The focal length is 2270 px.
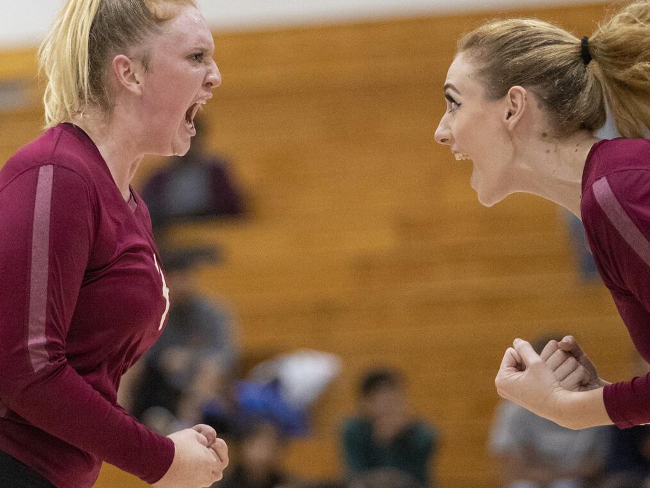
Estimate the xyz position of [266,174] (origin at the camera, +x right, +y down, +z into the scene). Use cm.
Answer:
(-44, -53, 1719)

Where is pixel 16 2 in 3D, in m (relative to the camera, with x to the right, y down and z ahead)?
(-2.58, -2.02, 19.01)

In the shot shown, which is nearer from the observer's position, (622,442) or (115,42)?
(115,42)

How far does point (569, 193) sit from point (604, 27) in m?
0.35

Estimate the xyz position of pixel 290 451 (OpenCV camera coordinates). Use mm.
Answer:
(-200, 1199, 13135)

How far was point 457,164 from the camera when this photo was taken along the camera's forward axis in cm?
1643

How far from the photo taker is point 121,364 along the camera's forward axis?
166 inches

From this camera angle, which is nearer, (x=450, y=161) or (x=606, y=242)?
(x=606, y=242)

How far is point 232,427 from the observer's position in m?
11.5

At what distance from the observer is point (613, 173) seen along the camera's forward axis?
415cm

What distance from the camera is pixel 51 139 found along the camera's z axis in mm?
4080

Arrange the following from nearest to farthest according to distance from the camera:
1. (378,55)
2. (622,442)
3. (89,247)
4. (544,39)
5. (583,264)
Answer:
(89,247), (544,39), (622,442), (583,264), (378,55)

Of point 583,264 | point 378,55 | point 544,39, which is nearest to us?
point 544,39

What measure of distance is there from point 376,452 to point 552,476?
3.36ft

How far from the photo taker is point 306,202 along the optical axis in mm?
16596

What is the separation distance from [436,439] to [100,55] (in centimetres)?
783

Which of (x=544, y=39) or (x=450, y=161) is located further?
(x=450, y=161)

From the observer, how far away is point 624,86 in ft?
15.3

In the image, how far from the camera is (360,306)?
14.9 metres

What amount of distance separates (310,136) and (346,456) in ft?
19.2

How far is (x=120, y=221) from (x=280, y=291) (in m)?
11.3

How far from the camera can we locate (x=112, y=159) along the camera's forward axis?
172 inches

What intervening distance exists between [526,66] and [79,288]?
47.1 inches
